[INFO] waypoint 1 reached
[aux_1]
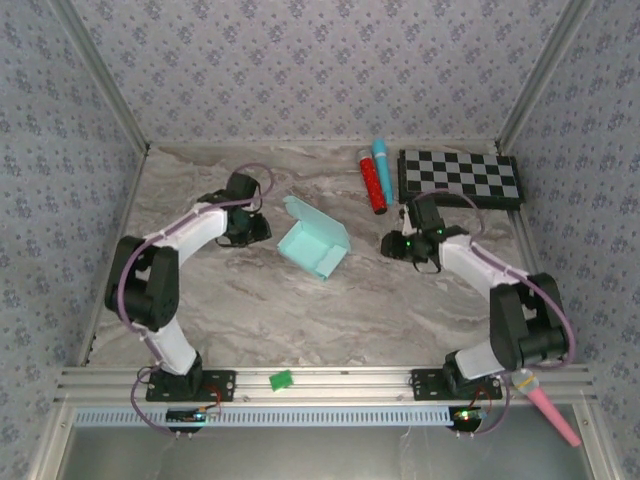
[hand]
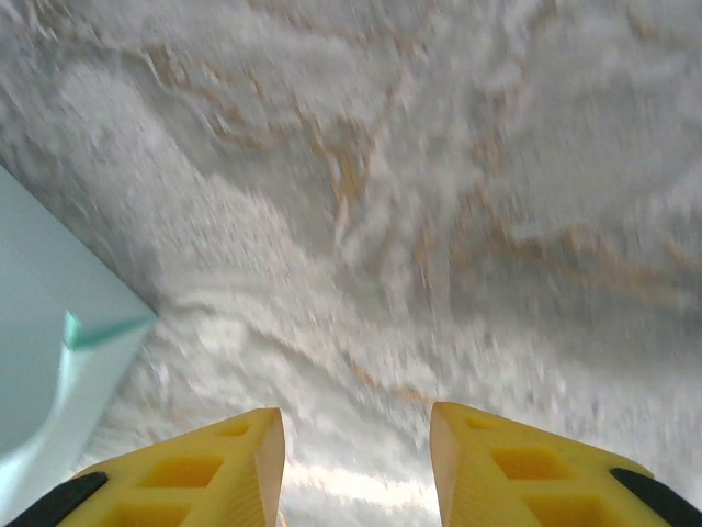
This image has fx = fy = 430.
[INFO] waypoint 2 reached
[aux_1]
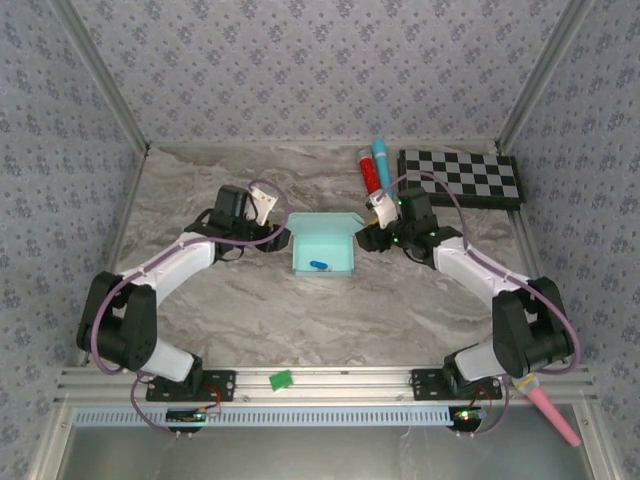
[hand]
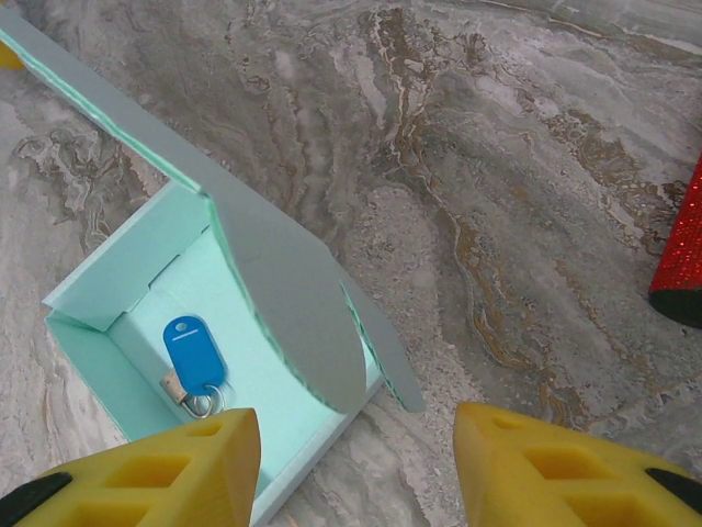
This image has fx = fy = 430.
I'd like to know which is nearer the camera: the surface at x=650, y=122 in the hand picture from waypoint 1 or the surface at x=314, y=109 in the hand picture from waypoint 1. the surface at x=650, y=122 in the hand picture from waypoint 1
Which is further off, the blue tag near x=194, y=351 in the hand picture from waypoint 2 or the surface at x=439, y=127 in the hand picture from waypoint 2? the surface at x=439, y=127 in the hand picture from waypoint 2
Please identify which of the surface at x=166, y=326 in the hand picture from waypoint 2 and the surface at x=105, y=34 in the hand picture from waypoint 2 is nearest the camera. the surface at x=166, y=326 in the hand picture from waypoint 2
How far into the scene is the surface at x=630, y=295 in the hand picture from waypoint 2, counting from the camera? roughly 21.0 centimetres
